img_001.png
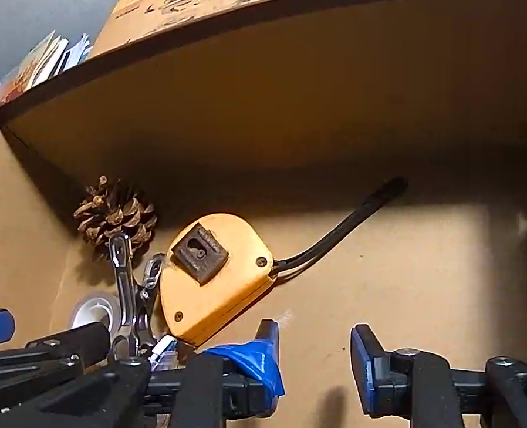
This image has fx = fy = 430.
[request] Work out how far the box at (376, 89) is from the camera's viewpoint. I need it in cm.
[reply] 18.7 centimeters
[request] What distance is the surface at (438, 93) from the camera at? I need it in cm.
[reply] 18.1 centimeters
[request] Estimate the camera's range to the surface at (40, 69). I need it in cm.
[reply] 49.4 centimeters
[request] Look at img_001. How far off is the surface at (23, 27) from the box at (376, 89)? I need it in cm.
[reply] 61.7 centimeters
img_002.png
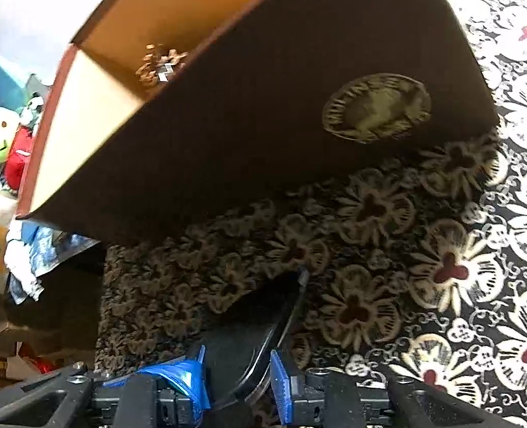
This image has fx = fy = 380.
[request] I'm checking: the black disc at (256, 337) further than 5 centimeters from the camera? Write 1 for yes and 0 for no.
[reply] 1
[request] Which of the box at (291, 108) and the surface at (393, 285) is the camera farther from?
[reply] the surface at (393, 285)
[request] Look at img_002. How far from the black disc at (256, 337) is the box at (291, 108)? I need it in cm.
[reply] 8.4 centimeters
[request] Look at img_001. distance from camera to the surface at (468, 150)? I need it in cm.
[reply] 20.5 centimeters
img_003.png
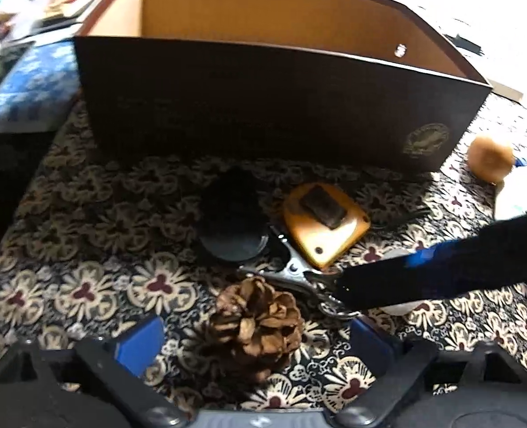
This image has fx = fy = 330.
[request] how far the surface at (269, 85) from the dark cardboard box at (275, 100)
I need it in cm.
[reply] 1.2 centimeters
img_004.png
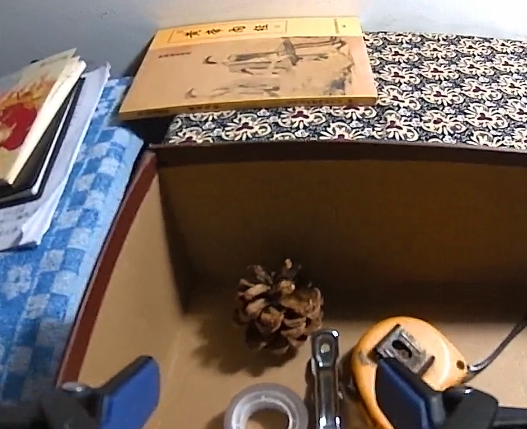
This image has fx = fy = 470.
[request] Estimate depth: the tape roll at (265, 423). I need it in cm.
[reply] 22.9 centimeters
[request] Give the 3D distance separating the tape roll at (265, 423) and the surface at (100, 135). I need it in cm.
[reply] 32.7 centimeters
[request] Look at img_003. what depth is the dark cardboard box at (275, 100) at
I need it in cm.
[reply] 19.9 centimeters
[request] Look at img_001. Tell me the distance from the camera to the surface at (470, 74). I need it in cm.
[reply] 16.8 centimeters
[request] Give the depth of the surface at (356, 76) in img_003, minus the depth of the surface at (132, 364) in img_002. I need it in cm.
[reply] -8.6 centimeters
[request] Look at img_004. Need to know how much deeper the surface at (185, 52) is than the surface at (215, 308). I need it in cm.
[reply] 21.2 centimeters
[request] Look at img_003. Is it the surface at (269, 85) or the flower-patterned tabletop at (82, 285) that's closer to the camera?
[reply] the flower-patterned tabletop at (82, 285)
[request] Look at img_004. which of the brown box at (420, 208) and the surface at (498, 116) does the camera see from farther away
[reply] the surface at (498, 116)
